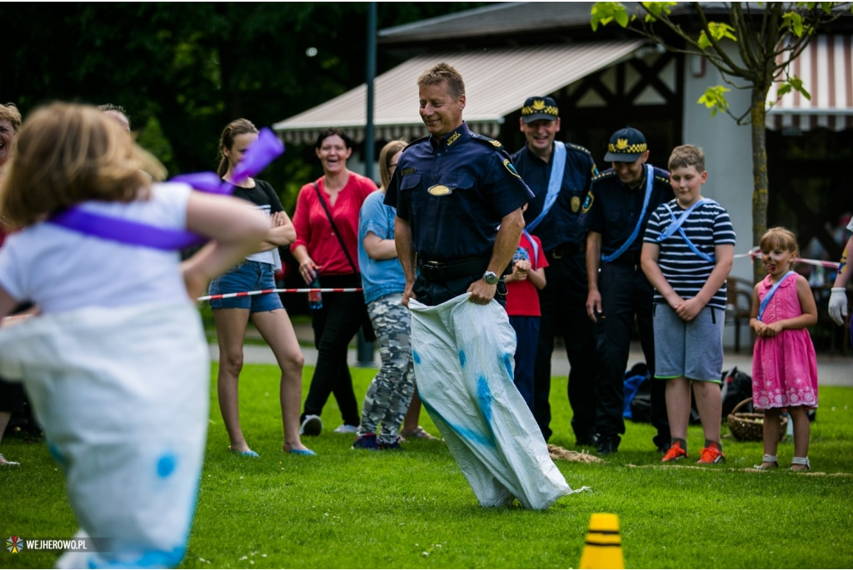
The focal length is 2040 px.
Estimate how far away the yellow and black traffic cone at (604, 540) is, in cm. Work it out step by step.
Endpoints: (601, 512), (601, 568)
True span ~ 20.3 cm
Span in the image = 568 - 512 = 56 px
Depth = focal length * true span / span in the image = 2040 * 20.3 / 56 = 739.5 cm
